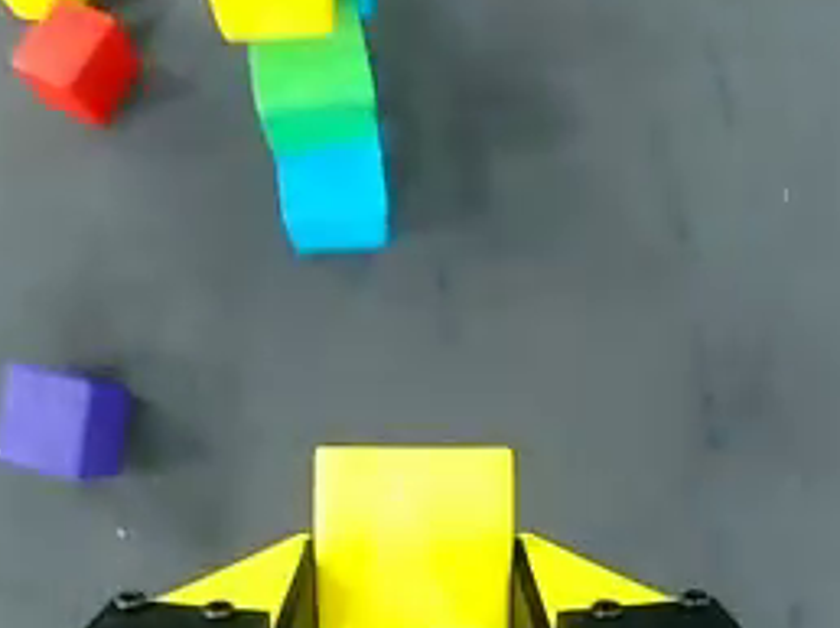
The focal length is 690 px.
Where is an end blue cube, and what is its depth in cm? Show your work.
Location: (333, 187)
Opposite edges: (280, 208), (386, 191)
Size in the image = √((386 - 280)² + (208 - 191)²) = 107 px
Real size ≈ 3.1 cm
Depth = focal length · real size / size in the image = 690 · 3.1 / 107 = 20.0 cm
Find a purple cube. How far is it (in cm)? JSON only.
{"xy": [60, 418], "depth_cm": 17.2}
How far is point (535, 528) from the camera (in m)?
0.205
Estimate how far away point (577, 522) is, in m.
0.207
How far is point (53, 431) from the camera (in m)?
0.171
